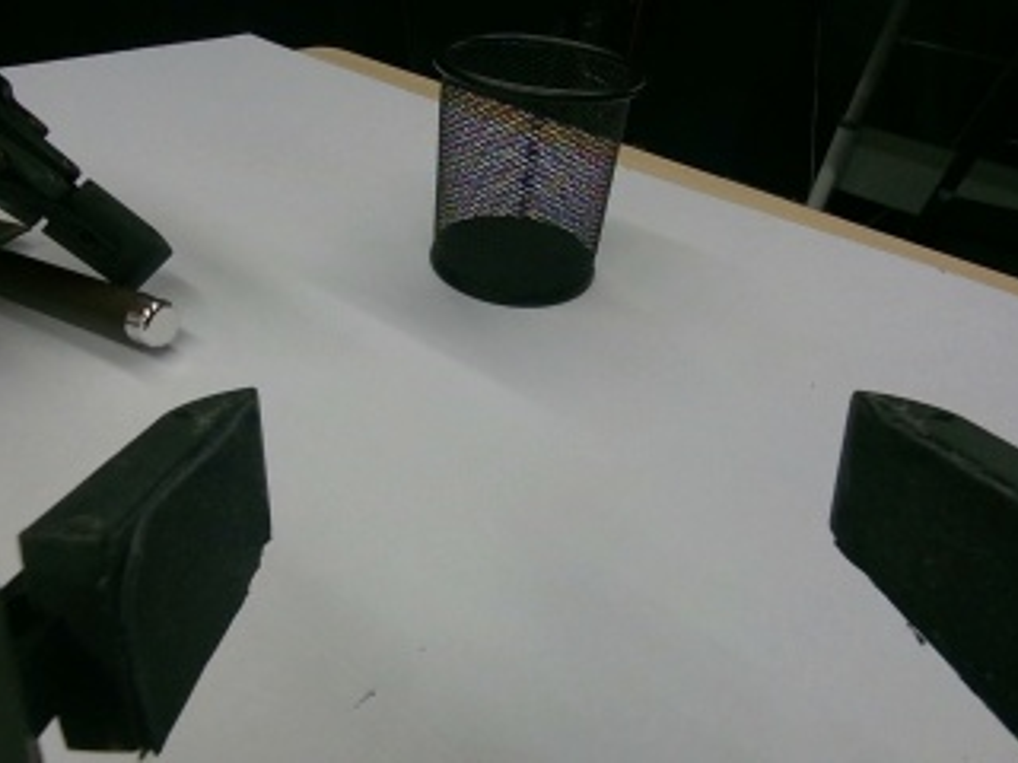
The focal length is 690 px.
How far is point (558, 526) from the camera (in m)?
0.223
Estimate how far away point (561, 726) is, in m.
0.174
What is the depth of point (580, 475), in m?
0.242
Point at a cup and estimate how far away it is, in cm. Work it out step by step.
Location: (510, 157)
Endpoints: (440, 167), (611, 173)
Size in pixels = sqrt((611 - 440)^2 + (173 - 167)^2) = 171 px
Real size: about 7.4 cm
Depth = focal length * real size / size in pixels = 690 * 7.4 / 171 = 29.9 cm
